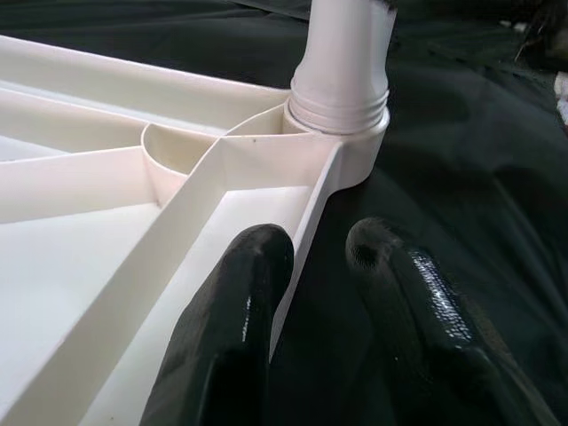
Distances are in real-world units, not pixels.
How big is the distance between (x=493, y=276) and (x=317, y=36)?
145 mm

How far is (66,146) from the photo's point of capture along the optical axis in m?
0.212

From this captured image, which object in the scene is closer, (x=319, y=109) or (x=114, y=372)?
(x=114, y=372)

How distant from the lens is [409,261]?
0.230ft

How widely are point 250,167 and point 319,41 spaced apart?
7.7cm

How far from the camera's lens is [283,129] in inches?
8.43

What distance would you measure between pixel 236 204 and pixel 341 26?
10.8cm

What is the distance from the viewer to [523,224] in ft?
0.631

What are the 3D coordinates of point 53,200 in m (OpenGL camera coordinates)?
(-0.115, 0.006, -0.177)

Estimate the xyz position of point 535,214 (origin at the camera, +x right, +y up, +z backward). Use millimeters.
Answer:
(143, -1, -199)

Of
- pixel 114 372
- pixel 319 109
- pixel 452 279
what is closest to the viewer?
pixel 452 279

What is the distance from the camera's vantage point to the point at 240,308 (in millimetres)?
63

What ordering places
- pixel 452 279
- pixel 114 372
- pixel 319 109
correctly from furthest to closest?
pixel 319 109 → pixel 114 372 → pixel 452 279

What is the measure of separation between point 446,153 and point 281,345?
17.5 cm

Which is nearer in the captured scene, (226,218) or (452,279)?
(452,279)

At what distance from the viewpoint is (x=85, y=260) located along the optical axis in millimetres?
166

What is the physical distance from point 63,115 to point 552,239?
0.279m

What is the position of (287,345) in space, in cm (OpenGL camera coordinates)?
(0.1, -4.9, -13.1)

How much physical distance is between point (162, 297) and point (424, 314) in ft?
0.418

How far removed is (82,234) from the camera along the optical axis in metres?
0.178

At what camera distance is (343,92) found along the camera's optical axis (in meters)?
0.183

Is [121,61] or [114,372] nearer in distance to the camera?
[114,372]

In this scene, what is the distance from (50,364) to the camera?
0.317 ft
